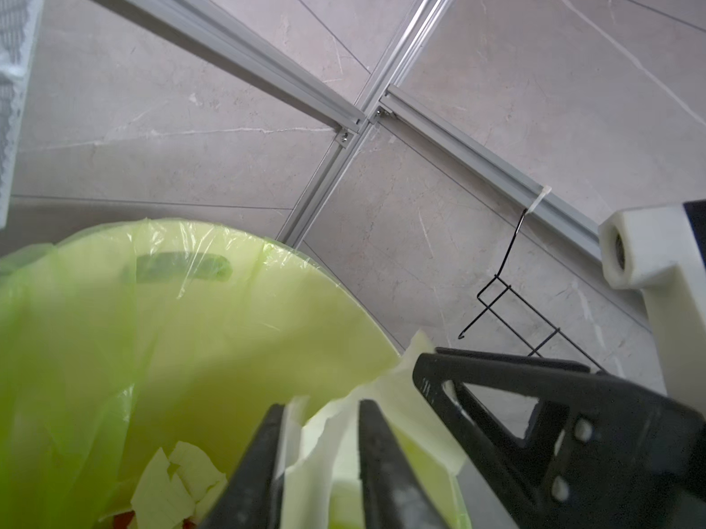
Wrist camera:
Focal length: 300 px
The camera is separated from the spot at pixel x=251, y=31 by 27 cm.
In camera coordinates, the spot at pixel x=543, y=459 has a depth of 13 cm.
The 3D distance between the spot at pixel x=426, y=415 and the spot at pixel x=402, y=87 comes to 49 cm.
